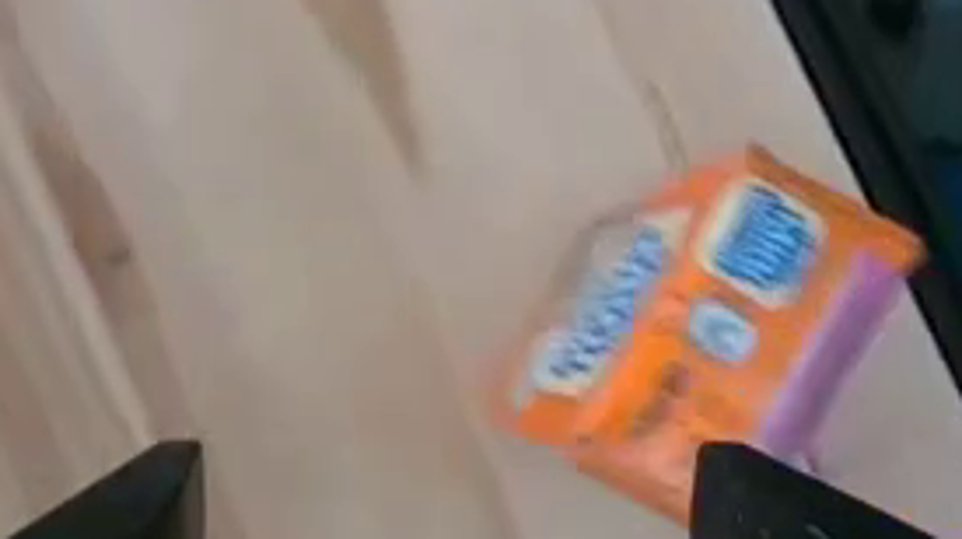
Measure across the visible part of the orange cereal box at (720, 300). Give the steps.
Physical size ≈ 7.1 cm
Opposite edges: (613, 481), (795, 174)
Apparent size = √((795 − 613)² + (481 − 174)²) = 357 px
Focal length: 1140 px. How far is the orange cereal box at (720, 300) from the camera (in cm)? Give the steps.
Depth = focal length × physical size / apparent size = 1140 × 7.1 / 357 = 22.7 cm
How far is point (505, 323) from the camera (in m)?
0.346
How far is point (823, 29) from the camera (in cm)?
35.5
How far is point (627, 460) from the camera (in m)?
0.223
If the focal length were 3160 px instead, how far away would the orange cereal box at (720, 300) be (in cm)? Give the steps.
Depth = focal length × physical size / apparent size = 3160 × 7.1 / 357 = 62.8 cm
